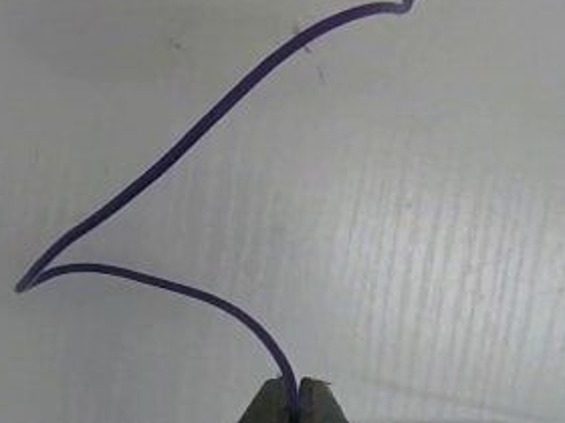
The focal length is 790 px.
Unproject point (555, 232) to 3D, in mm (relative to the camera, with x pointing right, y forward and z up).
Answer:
(77, 222, -6)

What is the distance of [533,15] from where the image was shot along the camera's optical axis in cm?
22.0

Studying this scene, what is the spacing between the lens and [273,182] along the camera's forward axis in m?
0.219

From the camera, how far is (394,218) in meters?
0.220

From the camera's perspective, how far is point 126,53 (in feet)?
0.711

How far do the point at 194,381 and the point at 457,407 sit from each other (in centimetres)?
7.6

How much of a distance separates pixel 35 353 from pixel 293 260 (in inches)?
2.99

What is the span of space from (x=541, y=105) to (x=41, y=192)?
13.9 cm

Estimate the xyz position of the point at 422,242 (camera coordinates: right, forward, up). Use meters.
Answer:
(0.039, 0.221, -0.009)

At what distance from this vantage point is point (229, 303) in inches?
8.64

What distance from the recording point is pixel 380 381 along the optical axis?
22.1cm

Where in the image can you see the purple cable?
[182,148]

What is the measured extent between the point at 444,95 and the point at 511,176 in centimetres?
2.9

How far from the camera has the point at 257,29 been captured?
0.218m

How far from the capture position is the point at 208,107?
0.714ft
